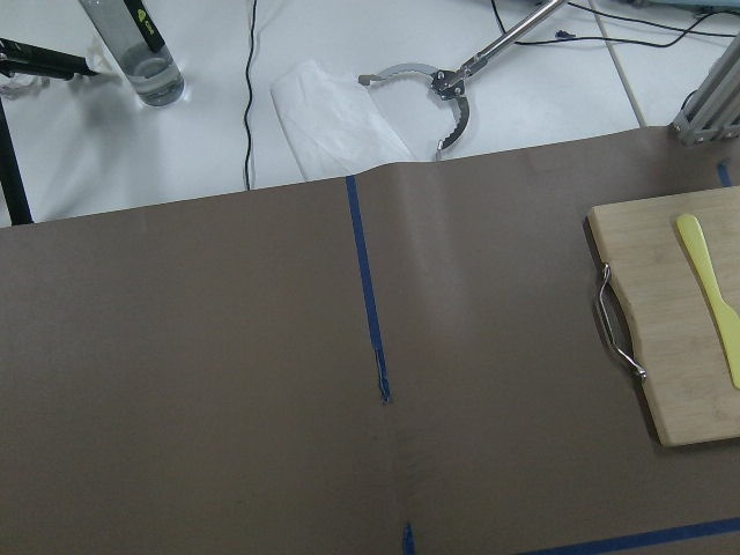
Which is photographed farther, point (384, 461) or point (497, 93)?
point (497, 93)

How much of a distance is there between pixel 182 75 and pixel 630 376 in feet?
2.337

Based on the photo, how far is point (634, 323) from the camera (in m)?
0.510

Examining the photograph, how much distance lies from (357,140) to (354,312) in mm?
289

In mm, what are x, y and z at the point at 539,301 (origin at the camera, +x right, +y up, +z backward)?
(168, -20, -534)

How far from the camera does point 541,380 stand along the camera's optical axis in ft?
1.657

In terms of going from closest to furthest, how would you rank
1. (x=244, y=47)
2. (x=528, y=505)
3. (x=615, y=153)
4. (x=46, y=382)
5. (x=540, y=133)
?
(x=528, y=505) < (x=46, y=382) < (x=615, y=153) < (x=540, y=133) < (x=244, y=47)

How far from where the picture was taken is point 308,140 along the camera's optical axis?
736 millimetres

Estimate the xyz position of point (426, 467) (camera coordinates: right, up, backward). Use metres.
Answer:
(0.050, -0.167, -0.482)

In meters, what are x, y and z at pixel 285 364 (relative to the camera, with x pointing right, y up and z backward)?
(-0.083, -0.082, -0.523)

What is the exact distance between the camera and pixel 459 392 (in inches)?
19.87

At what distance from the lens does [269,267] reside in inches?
22.15

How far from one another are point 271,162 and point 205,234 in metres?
0.192

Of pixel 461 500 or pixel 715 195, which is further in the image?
pixel 715 195

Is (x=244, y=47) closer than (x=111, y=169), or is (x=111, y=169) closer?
(x=111, y=169)

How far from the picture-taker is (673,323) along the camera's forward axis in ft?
1.654

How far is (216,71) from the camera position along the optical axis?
79.7cm

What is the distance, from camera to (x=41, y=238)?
1.930 ft

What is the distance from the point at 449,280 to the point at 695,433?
0.256 metres

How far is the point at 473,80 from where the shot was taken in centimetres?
77.1

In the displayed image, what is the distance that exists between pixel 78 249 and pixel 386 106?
1.430 ft

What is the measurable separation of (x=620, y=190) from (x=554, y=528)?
34.9cm

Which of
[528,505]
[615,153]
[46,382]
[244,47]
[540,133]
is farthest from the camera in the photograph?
[244,47]
